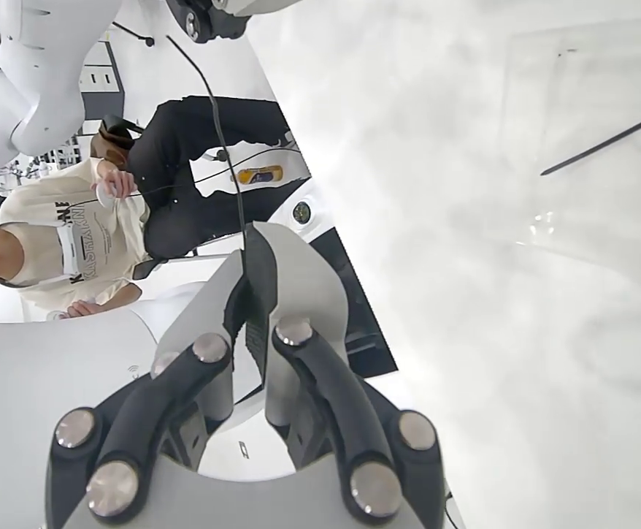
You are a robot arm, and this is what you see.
Prompt: Guess how far the surface at [412, 350] is from the lens. I need it in millimetres.
Response: Close to 312mm.

Prompt: Of the surface at [252, 123] and the surface at [27, 406], which has the smaller depth?
Response: Closer: the surface at [27, 406]

Prompt: Which is the closer of the two, the surface at [434, 168] or the surface at [71, 332]?
Response: The nearer one is the surface at [434, 168].

Prompt: What's the distance to the surface at [385, 39] from the camera position? I need it in millimetres.
Response: Roughly 248mm from the viewpoint.

Prompt: Distance from camera to the surface at [531, 347]: does it exceed 300mm? Return a boolean.
Response: false

Prompt: Can you estimate how far the surface at [252, 123] is from the surface at [412, 350]? I need it in millimetres.
Response: They're about 971mm apart.

